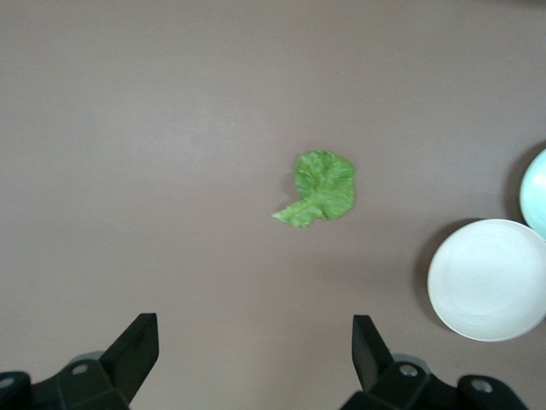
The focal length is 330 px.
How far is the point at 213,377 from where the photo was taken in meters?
0.663

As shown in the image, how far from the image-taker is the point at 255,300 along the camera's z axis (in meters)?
0.643

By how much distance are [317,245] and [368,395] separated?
21.29 inches

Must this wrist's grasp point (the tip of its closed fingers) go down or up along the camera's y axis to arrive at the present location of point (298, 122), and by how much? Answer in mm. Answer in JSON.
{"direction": "up", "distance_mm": 220}

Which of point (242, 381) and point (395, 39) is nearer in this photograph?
point (395, 39)

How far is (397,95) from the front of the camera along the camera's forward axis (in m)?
0.592

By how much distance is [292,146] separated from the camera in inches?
24.06

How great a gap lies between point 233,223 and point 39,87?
1.477ft

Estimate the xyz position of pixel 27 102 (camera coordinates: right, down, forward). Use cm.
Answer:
(-47.5, -20.4, 62.8)

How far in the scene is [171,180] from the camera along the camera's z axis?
0.629m

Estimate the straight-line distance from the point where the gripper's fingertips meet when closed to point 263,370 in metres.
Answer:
0.557

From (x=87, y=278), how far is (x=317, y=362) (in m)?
0.488

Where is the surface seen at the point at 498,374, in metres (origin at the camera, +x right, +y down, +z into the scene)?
(0.430, 0.319, 0.632)

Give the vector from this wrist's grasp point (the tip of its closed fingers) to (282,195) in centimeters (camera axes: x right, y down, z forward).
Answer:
(2.4, -8.8, 45.7)

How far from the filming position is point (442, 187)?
23.76 inches

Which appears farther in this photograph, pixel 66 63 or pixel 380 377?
pixel 66 63

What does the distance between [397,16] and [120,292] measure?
73.3cm

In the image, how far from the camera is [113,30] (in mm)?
606

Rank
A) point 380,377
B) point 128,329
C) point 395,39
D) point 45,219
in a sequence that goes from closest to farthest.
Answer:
point 380,377, point 128,329, point 395,39, point 45,219

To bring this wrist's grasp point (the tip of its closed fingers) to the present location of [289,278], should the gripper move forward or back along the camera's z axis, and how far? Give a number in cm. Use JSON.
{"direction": "forward", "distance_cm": 47.1}

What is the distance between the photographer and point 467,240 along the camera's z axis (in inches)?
23.72

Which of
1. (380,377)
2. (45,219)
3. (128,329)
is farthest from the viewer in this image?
(45,219)

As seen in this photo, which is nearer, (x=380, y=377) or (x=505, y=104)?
(x=380, y=377)

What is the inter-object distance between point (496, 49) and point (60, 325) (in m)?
0.982

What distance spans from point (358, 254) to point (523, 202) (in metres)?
0.303

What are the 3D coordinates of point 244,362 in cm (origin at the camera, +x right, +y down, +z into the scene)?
(-6.2, 30.7, 65.7)

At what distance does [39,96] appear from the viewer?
2.053ft
